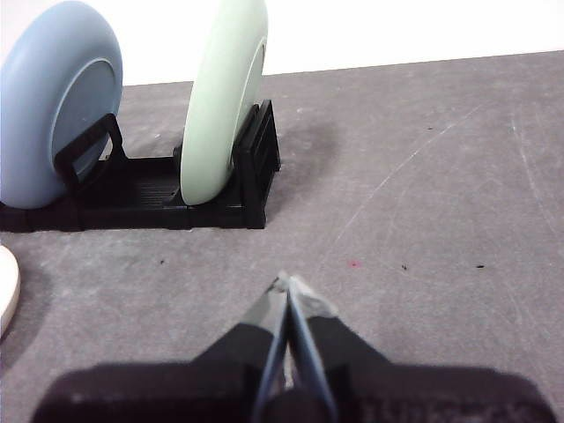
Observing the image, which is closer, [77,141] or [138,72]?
[77,141]

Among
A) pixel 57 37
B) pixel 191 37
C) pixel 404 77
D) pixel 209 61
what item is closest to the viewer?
pixel 209 61

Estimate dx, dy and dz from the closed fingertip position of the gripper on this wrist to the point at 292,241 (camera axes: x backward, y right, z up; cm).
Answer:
(-20.3, 0.3, 0.0)

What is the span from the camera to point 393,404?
2.09 inches

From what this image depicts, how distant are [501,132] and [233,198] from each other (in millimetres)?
315

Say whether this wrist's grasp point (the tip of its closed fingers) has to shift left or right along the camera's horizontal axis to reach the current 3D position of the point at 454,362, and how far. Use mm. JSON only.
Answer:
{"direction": "right", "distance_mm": 95}

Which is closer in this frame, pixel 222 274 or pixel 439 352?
pixel 439 352

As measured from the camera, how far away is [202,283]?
0.31 m

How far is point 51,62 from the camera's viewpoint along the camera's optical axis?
299mm

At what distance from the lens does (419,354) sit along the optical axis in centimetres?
23.6

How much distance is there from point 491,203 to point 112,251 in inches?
13.16

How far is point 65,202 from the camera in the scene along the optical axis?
373 mm

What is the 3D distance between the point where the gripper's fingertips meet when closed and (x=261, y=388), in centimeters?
5.7

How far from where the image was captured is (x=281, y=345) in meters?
0.11

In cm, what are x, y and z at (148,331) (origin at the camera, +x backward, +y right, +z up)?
(-27.4, -9.7, -8.4)

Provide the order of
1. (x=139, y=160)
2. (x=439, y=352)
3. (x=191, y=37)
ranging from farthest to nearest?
(x=191, y=37) → (x=139, y=160) → (x=439, y=352)

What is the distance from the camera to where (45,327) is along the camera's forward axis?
28.8cm

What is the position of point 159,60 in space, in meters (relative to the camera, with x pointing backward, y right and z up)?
(-0.762, -0.248, 0.286)

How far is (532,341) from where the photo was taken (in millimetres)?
234

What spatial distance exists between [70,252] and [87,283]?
54mm

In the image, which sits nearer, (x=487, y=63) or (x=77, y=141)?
(x=77, y=141)

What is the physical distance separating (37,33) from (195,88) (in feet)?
0.43

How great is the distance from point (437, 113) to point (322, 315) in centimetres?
48.0

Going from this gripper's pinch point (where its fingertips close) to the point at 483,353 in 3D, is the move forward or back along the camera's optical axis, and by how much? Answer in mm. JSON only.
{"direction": "forward", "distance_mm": 98}

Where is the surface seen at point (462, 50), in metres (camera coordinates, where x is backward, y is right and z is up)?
(-0.689, 0.298, 0.276)

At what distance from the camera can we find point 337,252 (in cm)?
31.8

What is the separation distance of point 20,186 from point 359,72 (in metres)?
0.55
